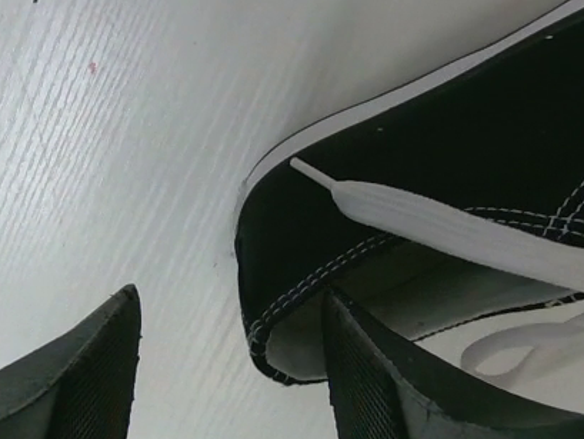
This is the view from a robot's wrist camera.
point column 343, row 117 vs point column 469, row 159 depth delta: 4.2 cm
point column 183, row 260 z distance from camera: 20.6 cm
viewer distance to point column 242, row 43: 18.7 cm
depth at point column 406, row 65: 19.3 cm
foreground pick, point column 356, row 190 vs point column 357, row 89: point column 356, row 190
